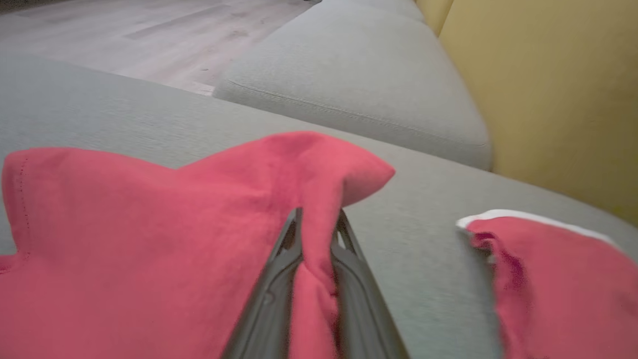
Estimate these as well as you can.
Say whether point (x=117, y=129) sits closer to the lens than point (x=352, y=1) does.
yes
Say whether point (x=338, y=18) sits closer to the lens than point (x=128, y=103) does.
no
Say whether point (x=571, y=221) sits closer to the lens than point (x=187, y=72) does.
yes
